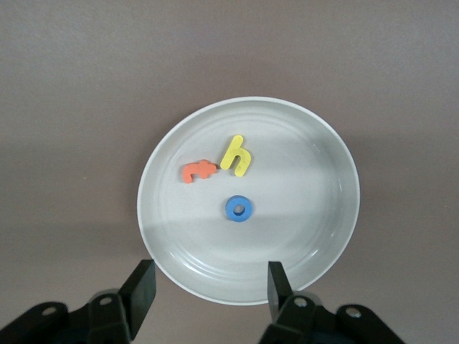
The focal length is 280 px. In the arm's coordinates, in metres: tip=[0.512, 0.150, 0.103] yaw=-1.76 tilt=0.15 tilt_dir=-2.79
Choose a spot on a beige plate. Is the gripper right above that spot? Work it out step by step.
Beige plate: pixel (308, 150)
Where the gripper would land: (210, 209)
Error right in the picture ≈ 0.091 m
Error up in the picture ≈ 0.055 m
Picture right, in the arm's axes = (cos(yaw), sin(yaw)) = (cos(-1.76), sin(-1.76)) = (-0.188, -0.982)
Picture up, in the arm's axes = (-sin(yaw), cos(yaw)) = (0.982, -0.188)
Move = error right × picture right + error up × picture up = 0.091 × (-0.188, -0.982) + 0.055 × (0.982, -0.188) = (0.037, -0.100) m
Target = tip + move = (0.512, 0.150) + (0.037, -0.100) = (0.549, 0.050) m
Length of the move = √(0.037² + (-0.100)²) = 0.107 m
Lined up (within 0.02 m)? 0.107 ≥ 0.02, so no
